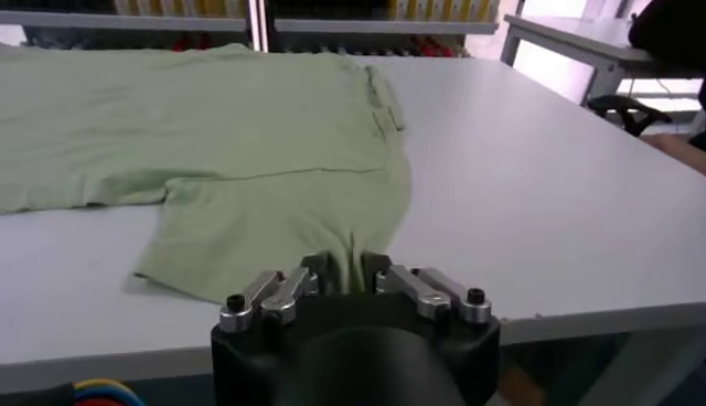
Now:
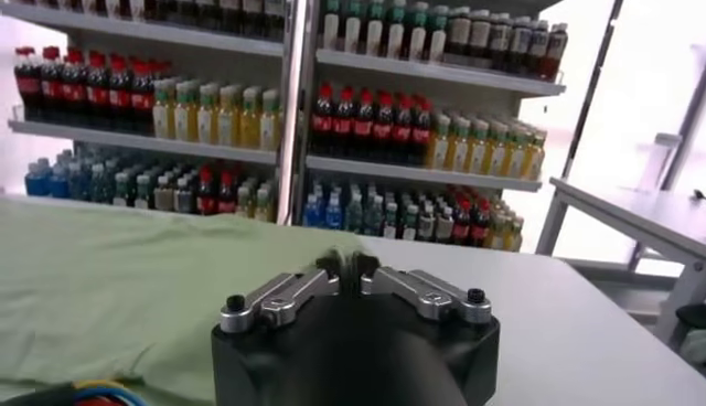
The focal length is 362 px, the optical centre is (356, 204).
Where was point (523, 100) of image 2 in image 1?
out of view
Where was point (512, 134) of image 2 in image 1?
out of view
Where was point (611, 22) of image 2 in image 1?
out of view
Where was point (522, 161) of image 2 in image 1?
[480, 4]
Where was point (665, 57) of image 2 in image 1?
out of view
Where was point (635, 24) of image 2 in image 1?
out of view
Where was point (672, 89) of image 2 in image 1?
out of view
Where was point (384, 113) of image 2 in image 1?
out of view
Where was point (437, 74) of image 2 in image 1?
out of view
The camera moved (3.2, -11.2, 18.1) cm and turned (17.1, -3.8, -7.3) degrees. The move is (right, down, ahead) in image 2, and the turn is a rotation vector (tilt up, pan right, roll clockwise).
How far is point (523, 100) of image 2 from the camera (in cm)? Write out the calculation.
In image 1: out of view, so can't triangulate
Depth by eye ≈ 157.0 cm
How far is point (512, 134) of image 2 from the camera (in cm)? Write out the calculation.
In image 1: out of view, so can't triangulate
Depth by eye ≈ 129.7 cm
